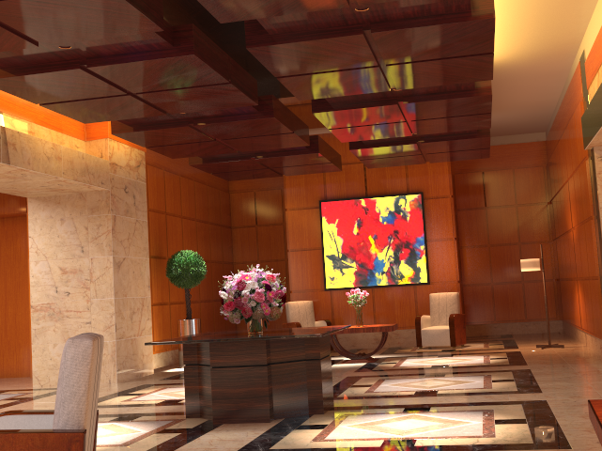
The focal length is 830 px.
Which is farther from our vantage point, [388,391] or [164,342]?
[388,391]

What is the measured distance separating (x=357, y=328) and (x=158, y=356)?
144 inches

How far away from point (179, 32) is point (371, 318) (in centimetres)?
926

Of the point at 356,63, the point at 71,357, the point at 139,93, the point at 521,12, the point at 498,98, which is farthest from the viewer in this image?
the point at 498,98

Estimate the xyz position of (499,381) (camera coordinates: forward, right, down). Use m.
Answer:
(9.27, 2.21, 1.73)

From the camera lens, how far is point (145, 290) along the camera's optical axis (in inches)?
509

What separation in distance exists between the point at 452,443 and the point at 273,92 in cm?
783

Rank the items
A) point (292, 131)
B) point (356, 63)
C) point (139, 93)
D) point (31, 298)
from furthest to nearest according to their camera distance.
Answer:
point (31, 298), point (292, 131), point (139, 93), point (356, 63)

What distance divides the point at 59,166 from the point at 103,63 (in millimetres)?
3258

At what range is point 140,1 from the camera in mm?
6299

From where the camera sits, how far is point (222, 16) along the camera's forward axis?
6.48m

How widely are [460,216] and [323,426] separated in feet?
37.4

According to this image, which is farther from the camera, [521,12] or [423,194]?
[423,194]

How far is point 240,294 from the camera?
777 centimetres

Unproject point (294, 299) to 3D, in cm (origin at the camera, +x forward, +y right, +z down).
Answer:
(1608, -13, 142)

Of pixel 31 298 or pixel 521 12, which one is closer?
pixel 521 12

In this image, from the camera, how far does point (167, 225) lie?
14920 millimetres

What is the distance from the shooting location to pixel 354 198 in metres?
15.9

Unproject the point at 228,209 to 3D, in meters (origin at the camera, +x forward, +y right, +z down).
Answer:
(18.61, -1.61, -0.35)

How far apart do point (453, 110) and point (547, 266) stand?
7.81 metres

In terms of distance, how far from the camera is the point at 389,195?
1575 centimetres

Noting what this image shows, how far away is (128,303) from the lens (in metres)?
12.3

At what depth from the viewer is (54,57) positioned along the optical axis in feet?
25.0
